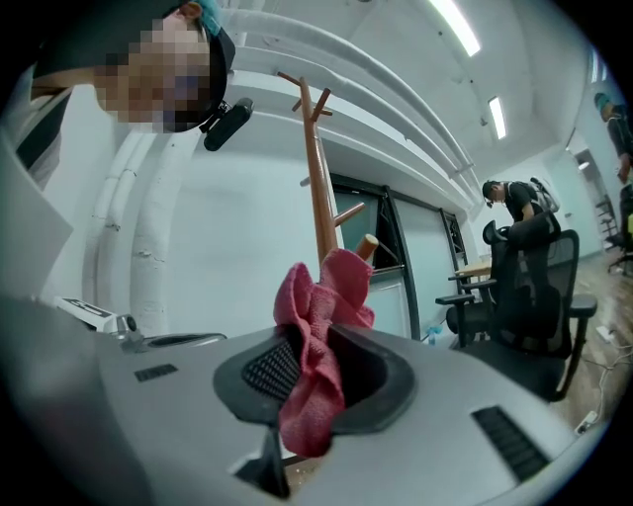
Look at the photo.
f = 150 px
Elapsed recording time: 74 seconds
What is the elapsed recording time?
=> The elapsed recording time is 74 seconds.
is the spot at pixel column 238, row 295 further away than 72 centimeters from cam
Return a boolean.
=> False
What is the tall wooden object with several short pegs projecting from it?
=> A coat rack
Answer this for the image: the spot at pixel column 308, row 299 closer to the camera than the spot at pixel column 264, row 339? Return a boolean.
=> False
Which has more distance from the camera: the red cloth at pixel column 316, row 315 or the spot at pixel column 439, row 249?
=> The spot at pixel column 439, row 249.
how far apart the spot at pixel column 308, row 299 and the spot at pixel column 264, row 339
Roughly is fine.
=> 4 centimeters.
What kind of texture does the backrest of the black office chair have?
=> A mesh texture
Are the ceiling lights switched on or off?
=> Switched on
